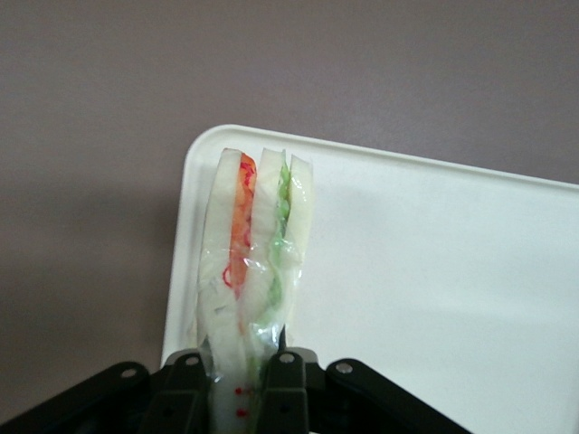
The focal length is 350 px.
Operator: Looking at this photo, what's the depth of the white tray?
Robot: 29.1cm.
